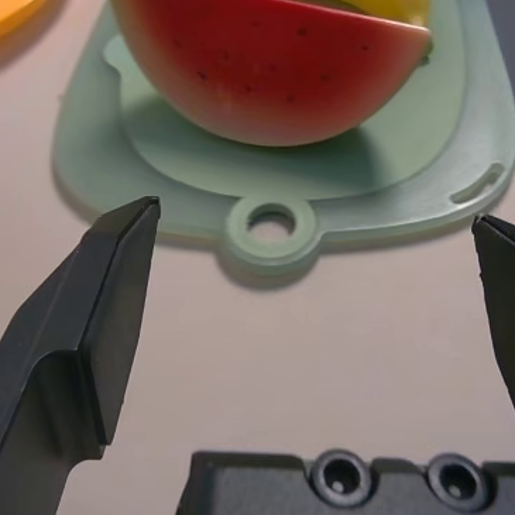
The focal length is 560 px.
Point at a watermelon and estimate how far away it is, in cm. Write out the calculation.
Pixel: (261, 68)
Opposite edges: (125, 40), (392, 97)
Apparent size = sqrt((392 - 125)^2 + (97 - 40)^2) = 273 px
Real size: about 10.9 cm
Distance = focal length * real size / apparent size = 560 * 10.9 / 273 = 22.4 cm
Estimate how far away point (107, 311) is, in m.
0.09
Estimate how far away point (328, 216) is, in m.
0.21
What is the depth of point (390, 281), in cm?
20.2
